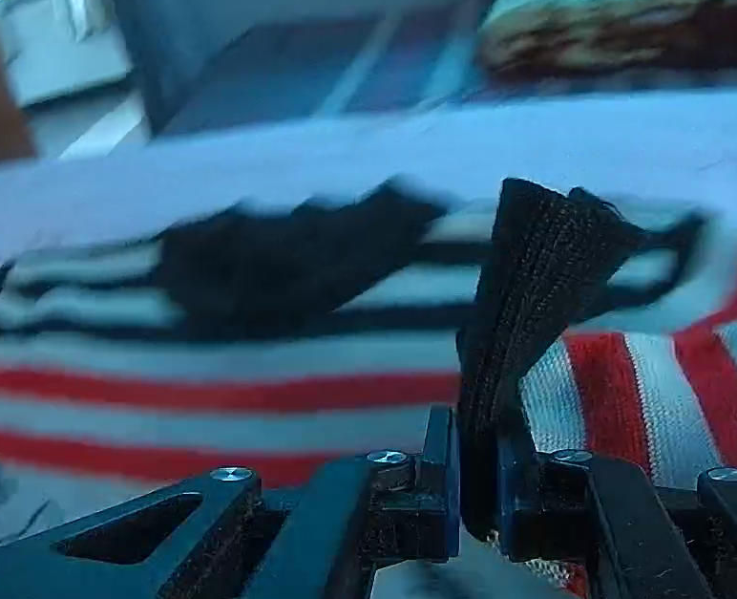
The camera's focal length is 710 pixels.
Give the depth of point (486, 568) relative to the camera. It's roughly 170 mm from the lens.
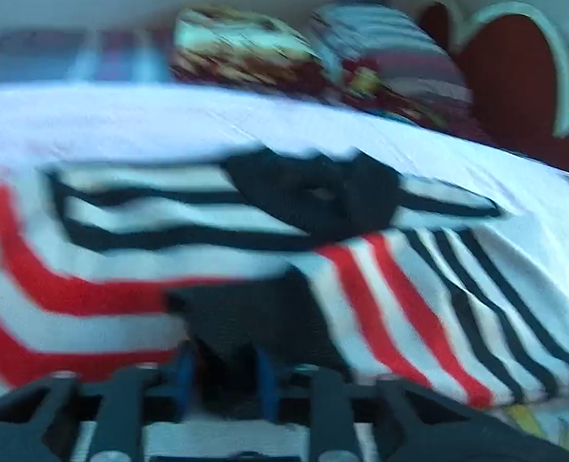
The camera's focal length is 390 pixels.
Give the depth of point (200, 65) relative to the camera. It's roughly 1019 mm from the lens.
